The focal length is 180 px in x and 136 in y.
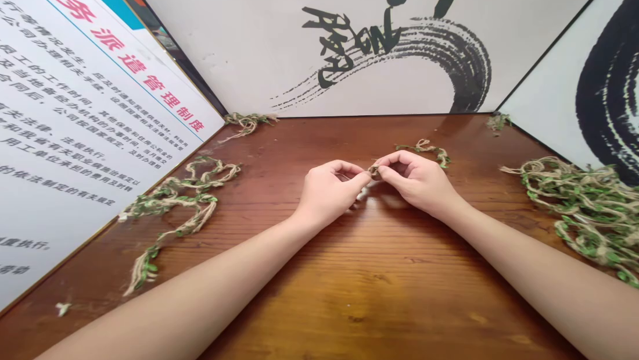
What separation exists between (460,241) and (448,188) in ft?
0.32

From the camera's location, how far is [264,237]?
0.672 ft

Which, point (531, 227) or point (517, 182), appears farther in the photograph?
point (517, 182)

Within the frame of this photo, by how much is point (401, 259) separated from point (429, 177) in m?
0.14

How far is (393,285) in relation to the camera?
0.20 meters

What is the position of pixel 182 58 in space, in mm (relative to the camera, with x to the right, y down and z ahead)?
(-285, -341, 409)

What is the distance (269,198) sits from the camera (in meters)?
0.31

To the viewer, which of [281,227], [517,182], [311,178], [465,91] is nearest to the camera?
[281,227]

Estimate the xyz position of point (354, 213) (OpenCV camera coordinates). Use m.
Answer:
(0.054, 0.067, 0.271)

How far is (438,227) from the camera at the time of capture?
0.23 meters

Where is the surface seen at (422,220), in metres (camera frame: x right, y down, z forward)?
(0.147, 0.076, 0.246)

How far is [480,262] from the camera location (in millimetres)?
202

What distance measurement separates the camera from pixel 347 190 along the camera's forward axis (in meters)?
0.22

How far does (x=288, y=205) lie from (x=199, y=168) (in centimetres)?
22.5

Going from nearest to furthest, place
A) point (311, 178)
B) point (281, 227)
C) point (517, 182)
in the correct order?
1. point (281, 227)
2. point (311, 178)
3. point (517, 182)

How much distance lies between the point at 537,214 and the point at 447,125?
303 mm

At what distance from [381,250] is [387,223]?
1.79 inches

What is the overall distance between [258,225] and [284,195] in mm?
68

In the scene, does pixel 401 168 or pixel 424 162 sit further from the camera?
pixel 401 168

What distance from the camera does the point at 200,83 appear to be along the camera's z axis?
17.08 inches

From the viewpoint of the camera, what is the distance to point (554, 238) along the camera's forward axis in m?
0.21

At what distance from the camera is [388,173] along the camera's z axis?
0.754 ft

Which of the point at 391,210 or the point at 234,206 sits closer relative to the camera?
the point at 391,210
